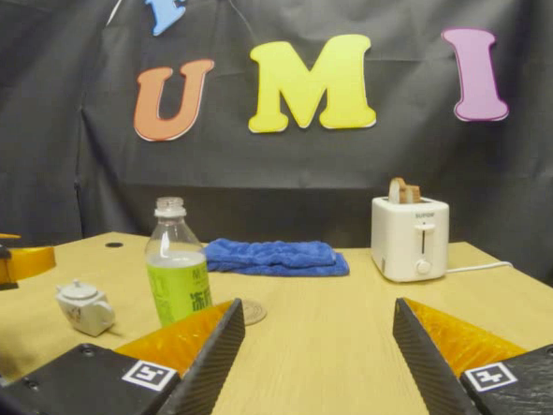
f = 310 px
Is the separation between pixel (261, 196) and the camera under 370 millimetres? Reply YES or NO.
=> NO
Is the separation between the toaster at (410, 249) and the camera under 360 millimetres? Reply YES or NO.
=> NO
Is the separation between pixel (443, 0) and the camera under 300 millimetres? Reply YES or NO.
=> NO
